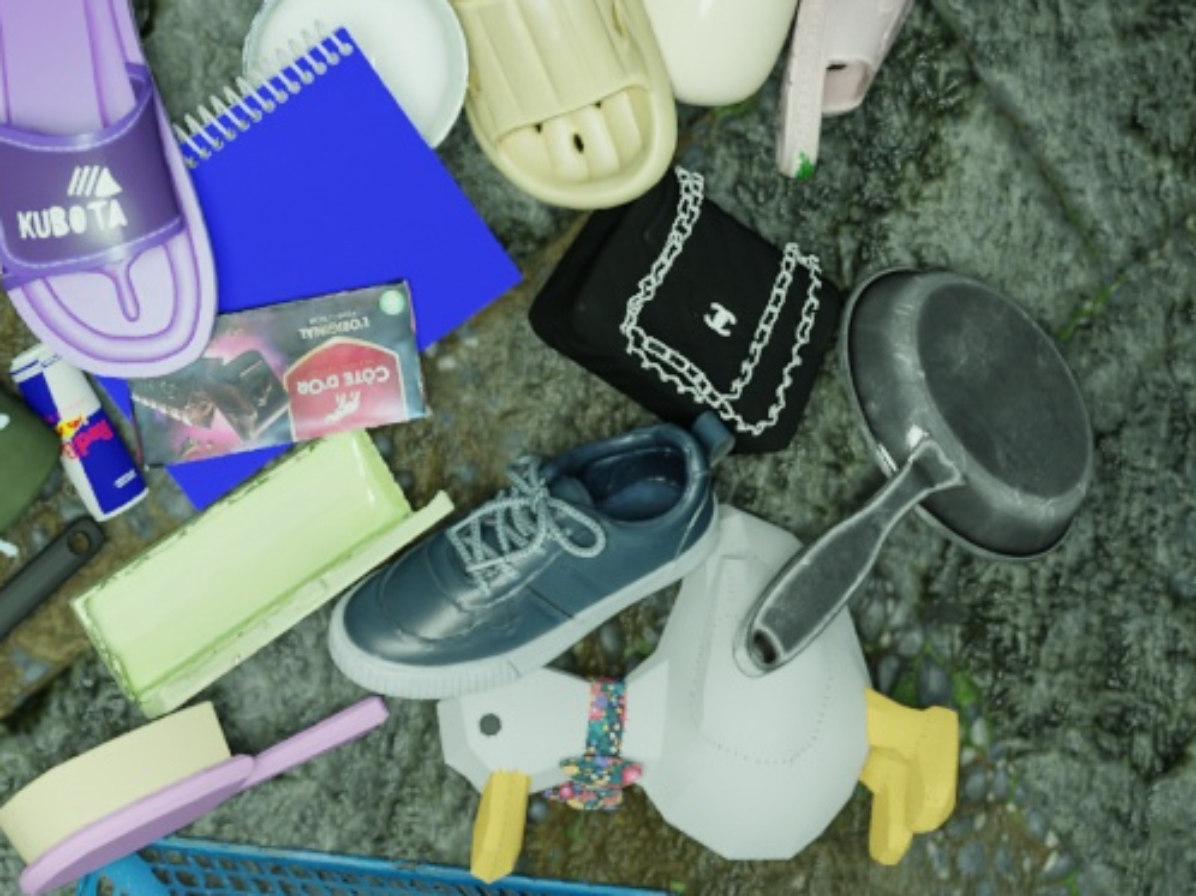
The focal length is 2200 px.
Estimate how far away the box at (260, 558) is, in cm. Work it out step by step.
Edge pixels: (134, 702), (448, 492)
Real size across the line of sight ~ 19.7 cm
Apparent size = sqrt((448 - 134)**2 + (702 - 492)**2) = 378 px
Distance from the camera = focal length * real size / apparent size = 2200 * 19.7 / 378 = 114.7 cm
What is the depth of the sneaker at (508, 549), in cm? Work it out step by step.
Edge pixels: (349, 677), (731, 436)
Real size across the line of sight ~ 23.9 cm
Apparent size = sqrt((731 - 349)**2 + (677 - 436)**2) = 452 px
Distance from the camera = focal length * real size / apparent size = 2200 * 23.9 / 452 = 116.3 cm
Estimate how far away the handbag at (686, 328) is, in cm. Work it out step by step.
Edge pixels: (578, 232), (814, 385)
Real size across the line of sight ~ 15.5 cm
Apparent size = sqrt((814 - 578)**2 + (385 - 232)**2) = 281 px
Distance from the camera = focal length * real size / apparent size = 2200 * 15.5 / 281 = 121.4 cm
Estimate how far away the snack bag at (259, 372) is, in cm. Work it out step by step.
Edge pixels: (132, 403), (418, 349)
Real size across the line of sight ~ 15.0 cm
Apparent size = sqrt((418 - 132)**2 + (403 - 349)**2) = 291 px
Distance from the camera = focal length * real size / apparent size = 2200 * 15.0 / 291 = 113.4 cm
